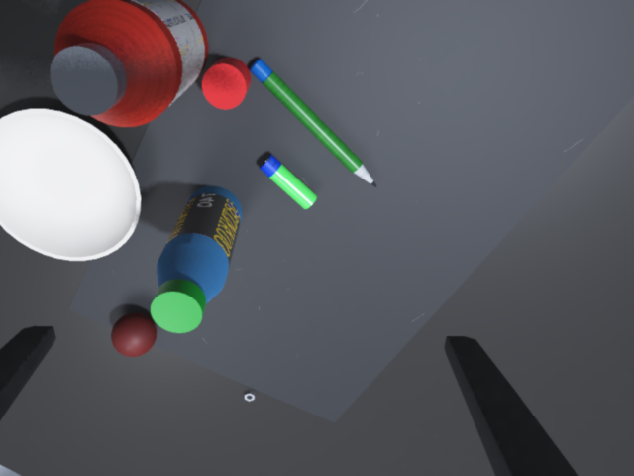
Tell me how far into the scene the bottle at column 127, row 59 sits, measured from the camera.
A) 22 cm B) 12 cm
A) 22 cm
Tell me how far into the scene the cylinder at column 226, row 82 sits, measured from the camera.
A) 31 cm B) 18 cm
A) 31 cm
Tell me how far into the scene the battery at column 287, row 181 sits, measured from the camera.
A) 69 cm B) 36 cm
B) 36 cm
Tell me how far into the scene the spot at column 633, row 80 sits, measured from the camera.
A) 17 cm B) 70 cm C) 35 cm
C) 35 cm
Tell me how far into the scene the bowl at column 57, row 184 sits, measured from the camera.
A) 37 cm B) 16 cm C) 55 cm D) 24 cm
A) 37 cm
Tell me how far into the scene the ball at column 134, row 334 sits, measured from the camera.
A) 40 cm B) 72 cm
A) 40 cm
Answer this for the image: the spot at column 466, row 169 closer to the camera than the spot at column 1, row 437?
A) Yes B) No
A) Yes
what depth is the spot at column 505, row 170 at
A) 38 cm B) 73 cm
A) 38 cm
